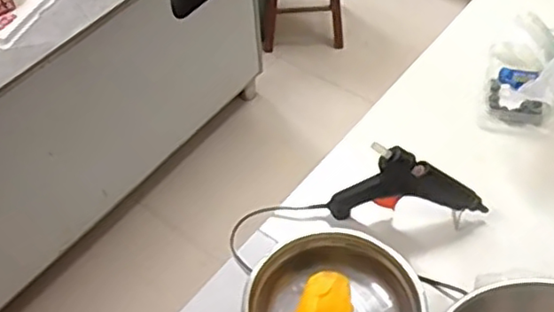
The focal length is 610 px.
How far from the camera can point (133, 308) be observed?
6.257 ft

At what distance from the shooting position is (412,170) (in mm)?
801

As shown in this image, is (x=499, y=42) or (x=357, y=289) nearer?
(x=357, y=289)

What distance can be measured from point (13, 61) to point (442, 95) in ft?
2.778

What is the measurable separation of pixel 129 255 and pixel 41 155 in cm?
57.7

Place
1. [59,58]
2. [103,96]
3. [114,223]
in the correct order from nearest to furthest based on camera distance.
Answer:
[59,58], [103,96], [114,223]

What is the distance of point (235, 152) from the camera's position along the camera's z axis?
2020 mm

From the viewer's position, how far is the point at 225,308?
834 mm

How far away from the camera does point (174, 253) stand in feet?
6.367

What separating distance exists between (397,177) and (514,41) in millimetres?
400

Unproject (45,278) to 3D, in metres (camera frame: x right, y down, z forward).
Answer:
(-0.677, 0.359, 1.745)

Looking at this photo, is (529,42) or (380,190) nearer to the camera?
(380,190)

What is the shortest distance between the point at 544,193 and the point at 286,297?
1.349ft

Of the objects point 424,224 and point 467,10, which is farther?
point 467,10

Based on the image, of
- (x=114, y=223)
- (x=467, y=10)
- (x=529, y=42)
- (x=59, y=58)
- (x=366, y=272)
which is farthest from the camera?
(x=114, y=223)

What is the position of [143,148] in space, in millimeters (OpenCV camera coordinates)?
(-396, -22, 1781)

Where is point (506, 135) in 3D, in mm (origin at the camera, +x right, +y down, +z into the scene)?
(364, -33, 985)

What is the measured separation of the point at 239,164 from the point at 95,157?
1.774 ft

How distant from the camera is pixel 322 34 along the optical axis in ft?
7.854

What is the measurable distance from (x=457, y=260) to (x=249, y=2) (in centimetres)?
124.7

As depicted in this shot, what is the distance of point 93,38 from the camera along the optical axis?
146.1cm

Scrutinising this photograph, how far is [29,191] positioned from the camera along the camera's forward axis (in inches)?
58.86

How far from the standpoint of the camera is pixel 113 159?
1652 millimetres
